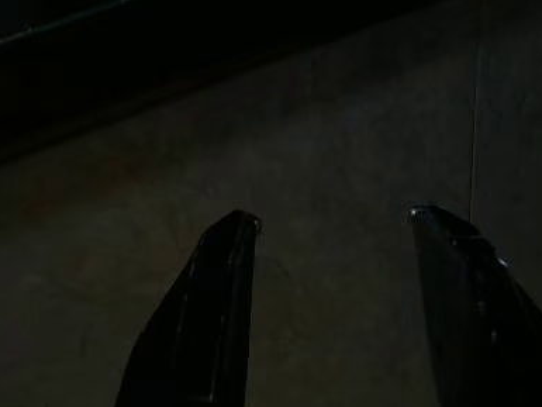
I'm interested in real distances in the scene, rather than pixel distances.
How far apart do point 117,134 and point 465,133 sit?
0.23 m

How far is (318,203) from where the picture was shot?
0.37m

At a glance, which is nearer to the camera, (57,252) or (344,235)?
(57,252)

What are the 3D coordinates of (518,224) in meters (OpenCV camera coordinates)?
(0.209, 0.018, 0.475)

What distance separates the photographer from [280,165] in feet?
1.10

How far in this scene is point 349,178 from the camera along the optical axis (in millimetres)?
363

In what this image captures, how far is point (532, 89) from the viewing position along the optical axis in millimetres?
386

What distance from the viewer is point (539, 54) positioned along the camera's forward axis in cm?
36.7

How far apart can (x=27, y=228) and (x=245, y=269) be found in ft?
0.76

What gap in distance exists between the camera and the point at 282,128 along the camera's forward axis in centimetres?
31.9

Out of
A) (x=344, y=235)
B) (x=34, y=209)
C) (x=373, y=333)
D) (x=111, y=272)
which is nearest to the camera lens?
(x=34, y=209)

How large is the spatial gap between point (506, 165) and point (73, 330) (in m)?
0.32

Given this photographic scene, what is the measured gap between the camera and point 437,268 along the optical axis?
0.09m

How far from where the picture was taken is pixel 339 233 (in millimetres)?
391

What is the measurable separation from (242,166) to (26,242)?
12.0cm

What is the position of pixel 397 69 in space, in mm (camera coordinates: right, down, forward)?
(74, -79, 327)

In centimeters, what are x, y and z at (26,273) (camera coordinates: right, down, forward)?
(-13.0, 3.7, 31.1)

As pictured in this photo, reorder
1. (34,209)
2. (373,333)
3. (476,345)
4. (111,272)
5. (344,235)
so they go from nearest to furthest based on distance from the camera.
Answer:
1. (476,345)
2. (34,209)
3. (111,272)
4. (344,235)
5. (373,333)

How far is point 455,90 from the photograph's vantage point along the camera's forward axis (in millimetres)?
356

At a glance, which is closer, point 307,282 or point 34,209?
point 34,209

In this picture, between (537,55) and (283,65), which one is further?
(537,55)

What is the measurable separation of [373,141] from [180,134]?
0.13 meters

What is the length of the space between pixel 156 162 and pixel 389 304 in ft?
0.82
